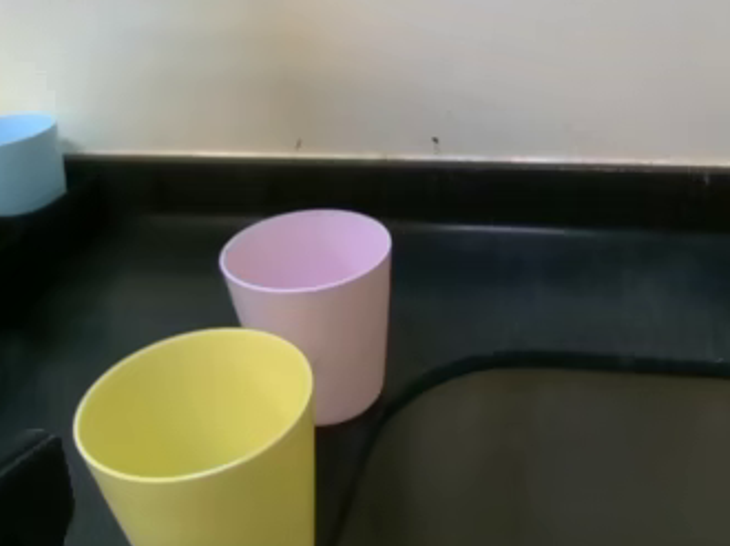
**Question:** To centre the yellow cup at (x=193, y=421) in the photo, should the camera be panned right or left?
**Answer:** Left

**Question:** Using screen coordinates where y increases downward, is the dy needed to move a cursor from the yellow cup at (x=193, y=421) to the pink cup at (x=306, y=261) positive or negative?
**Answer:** Negative

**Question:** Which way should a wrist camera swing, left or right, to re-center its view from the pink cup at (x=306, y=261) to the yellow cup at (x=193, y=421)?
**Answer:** Left

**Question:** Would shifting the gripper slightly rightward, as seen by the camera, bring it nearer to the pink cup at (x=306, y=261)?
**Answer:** No

